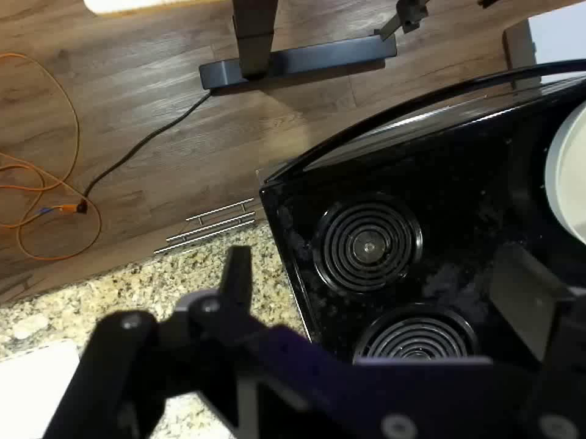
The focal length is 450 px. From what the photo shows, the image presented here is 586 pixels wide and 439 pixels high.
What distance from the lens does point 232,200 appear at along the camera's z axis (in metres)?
1.592

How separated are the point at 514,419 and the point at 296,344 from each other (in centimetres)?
4.2

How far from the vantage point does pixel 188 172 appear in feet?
5.139

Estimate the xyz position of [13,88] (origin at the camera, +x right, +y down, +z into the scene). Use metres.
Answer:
(-0.927, -0.434, 1.483)

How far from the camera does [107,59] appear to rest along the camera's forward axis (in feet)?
4.905

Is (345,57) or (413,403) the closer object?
(413,403)

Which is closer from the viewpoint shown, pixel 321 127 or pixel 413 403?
pixel 413 403

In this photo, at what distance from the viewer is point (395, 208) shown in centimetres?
70.8

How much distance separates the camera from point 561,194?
0.736 metres

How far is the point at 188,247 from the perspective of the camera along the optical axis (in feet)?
2.471

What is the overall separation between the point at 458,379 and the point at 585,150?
79.1cm

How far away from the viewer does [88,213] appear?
1555 millimetres

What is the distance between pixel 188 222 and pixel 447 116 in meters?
1.013

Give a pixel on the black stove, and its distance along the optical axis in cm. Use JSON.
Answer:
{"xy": [466, 201], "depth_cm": 71.8}

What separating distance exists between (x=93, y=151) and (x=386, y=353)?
124.2 centimetres

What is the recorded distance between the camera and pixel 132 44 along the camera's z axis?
4.909 feet

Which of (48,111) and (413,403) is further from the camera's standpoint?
(48,111)

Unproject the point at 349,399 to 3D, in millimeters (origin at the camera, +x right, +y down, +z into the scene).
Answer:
(10, 31, 76)
